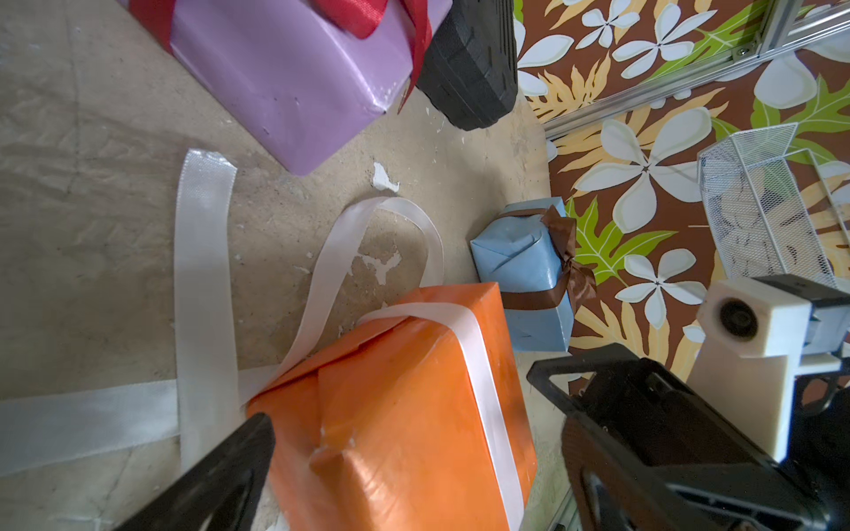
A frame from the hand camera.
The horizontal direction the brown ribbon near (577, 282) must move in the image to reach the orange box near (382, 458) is left.
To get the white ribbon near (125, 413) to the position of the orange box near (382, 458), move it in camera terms 10 cm to the right, 1 cm down and 1 cm back.
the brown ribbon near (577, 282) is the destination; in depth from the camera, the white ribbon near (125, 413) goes farther
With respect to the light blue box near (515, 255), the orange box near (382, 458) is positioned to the left in the frame.
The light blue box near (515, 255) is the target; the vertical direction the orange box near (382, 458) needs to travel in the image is up.
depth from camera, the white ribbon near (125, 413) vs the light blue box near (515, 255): closer
